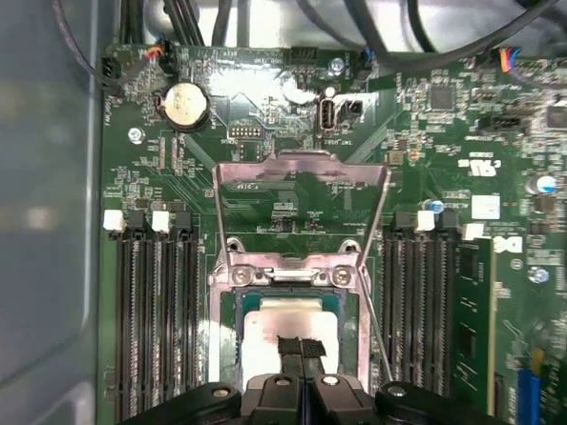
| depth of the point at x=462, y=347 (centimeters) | 17 |
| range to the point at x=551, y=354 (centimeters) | 17 |
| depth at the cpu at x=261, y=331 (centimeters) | 17 |
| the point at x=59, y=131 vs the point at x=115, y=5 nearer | point at x=59, y=131 |
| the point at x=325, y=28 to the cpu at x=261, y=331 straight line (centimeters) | 16 |
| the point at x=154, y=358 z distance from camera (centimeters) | 18 |
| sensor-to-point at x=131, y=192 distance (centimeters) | 18 |
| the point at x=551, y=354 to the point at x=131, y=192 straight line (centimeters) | 21 |
